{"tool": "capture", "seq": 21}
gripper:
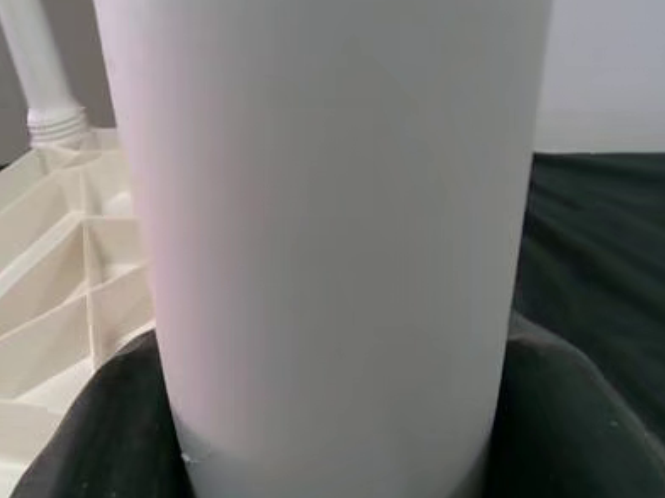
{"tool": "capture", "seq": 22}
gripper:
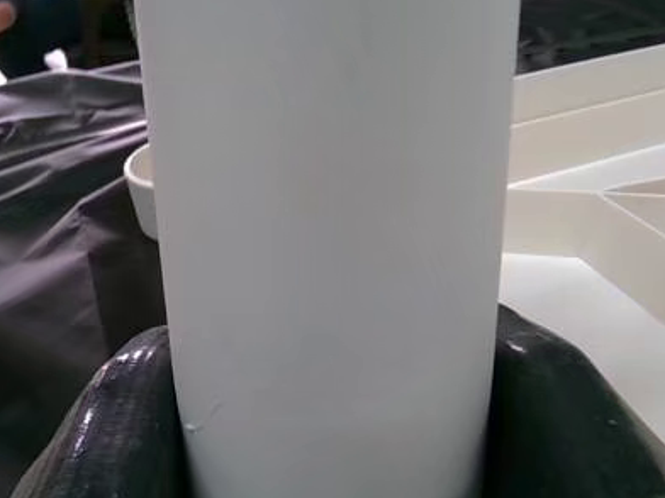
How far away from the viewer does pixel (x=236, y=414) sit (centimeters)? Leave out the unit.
6.5
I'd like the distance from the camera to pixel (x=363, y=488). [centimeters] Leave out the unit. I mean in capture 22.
6.6
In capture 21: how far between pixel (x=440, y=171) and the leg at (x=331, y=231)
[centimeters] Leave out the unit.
1.0
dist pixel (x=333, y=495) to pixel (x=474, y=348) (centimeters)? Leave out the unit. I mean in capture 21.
1.9
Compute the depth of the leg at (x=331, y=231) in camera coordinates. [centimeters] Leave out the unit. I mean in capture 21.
5.5
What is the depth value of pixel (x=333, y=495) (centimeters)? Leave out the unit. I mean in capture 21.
6.3
